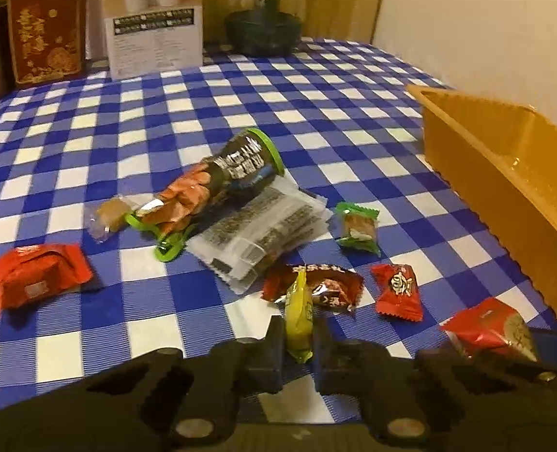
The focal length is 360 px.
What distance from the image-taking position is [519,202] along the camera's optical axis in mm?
203

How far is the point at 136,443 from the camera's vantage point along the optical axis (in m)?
0.052

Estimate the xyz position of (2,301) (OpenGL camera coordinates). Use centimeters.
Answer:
(-14.9, -3.9, -14.9)

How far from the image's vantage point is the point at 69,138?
310 millimetres

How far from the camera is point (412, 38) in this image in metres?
0.594

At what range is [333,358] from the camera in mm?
100

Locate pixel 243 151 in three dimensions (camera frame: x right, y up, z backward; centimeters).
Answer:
(-2.5, 5.2, -24.8)

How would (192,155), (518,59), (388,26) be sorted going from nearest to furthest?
(192,155) < (518,59) < (388,26)

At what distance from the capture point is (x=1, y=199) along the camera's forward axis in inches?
9.18

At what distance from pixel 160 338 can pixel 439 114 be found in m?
0.258

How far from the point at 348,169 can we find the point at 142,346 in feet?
0.711

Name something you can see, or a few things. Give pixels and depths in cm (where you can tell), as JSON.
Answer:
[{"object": "yellow candy packet", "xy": [300, 319], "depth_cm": 14.0}, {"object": "clear bar pack", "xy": [263, 234]}, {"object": "green-ended tube pack", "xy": [218, 182], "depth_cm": 22.8}, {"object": "small red candy", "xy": [397, 292], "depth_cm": 18.6}, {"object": "red packet", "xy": [38, 274], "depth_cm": 16.6}, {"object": "green candy", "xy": [359, 232], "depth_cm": 22.2}]

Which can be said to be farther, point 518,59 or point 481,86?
point 481,86

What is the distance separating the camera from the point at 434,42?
548mm

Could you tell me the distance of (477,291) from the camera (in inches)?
8.19

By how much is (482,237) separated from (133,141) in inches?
12.31

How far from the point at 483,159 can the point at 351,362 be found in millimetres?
206

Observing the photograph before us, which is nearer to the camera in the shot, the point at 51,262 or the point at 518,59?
the point at 51,262
